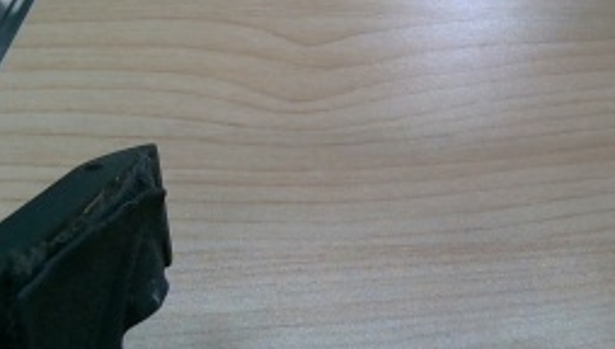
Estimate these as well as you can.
the surface at (214, 250)–the surface at (141, 335) distance ... 0.023 m
farther from viewpoint the surface at (136, 110) vs the surface at (214, 250) ... the surface at (136, 110)
est. distance the surface at (226, 214) to the surface at (136, 110) ... 0.045 m
the surface at (306, 338) camera range ... 0.114 m
distance between the surface at (364, 335) and the surface at (306, 338) ... 0.012 m
lens-to-surface at (403, 262) distance ... 0.124 m
depth of the surface at (364, 335) ... 0.114 m
